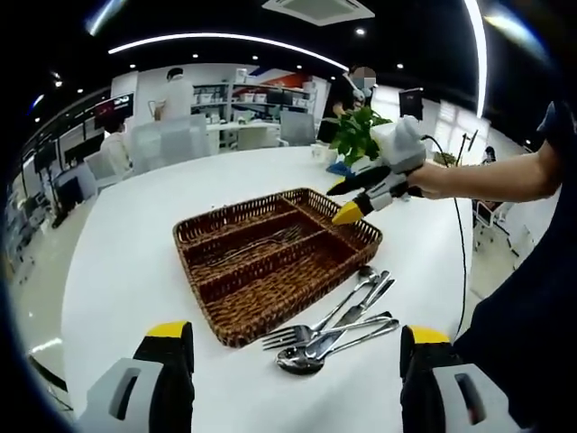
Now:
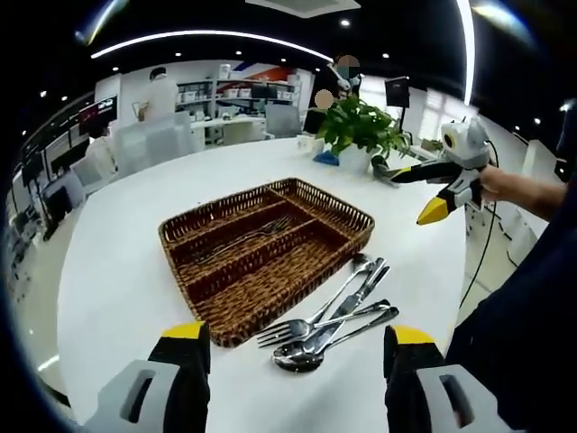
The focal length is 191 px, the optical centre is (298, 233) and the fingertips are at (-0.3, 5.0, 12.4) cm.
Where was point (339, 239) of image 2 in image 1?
[347, 251]
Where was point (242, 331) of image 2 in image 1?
[249, 332]
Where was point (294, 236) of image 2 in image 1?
[304, 246]
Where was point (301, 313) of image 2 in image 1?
[306, 319]
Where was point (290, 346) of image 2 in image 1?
[293, 350]
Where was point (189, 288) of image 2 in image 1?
[201, 288]
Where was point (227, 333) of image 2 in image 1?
[235, 333]
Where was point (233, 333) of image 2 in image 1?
[240, 333]
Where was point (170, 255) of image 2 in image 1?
[184, 256]
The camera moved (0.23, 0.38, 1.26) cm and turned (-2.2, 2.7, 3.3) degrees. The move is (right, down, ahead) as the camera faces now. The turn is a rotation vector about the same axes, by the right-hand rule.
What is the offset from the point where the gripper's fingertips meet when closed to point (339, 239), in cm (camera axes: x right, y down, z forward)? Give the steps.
Match in image 1: (347, 251)
Lens distortion: small
With the camera's turn undone = (347, 251) rotated by (2.2, -2.7, -3.3) degrees = (338, 241)
Shift in y = 241 - 239 = 2 px, too small to triangulate
Depth: about 32.7 cm
Right of the camera = (x - centre x) * depth / focal length = (339 - 298) * 32.7 / 191 = 7.0 cm
Down from the camera = (y - centre y) * depth / focal length = (239 - 233) * 32.7 / 191 = 1.0 cm
From the fingertips = (right, down, depth) - fingertips = (7.0, 1.0, 32.7) - (-0.3, 5.0, 12.4) = (7.3, -4.0, 20.3) cm
Is that point where the fingertips would close? no
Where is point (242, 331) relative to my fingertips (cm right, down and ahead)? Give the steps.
Match in image 1: (249, 332)
Lens distortion: too large to triangulate
Depth: about 18.4 cm
Right of the camera: about -6.3 cm
Down from the camera: about 10.8 cm
From the fingertips = (right, down, depth) - fingertips = (-6.3, 10.8, 18.4) - (-0.3, 5.0, 12.4) = (-6.0, 5.8, 6.0) cm
Is that point where the fingertips would close? no
